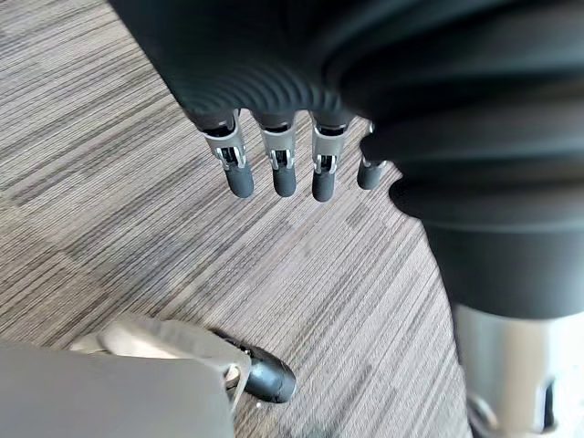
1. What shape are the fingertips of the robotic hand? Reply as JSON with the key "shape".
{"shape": "rounded cylinder"}
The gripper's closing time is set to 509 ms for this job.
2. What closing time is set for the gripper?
509 ms
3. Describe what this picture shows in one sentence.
A black robotic hand with grey-tipped mechanical fingers is seen close up above a streaky grey-brown floor, with a blurry grey part and a dark-tipped mechanical piece at the lower left.
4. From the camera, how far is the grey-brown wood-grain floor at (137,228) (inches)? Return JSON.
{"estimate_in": 19.1}
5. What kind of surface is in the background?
A streaky grey-brown floor
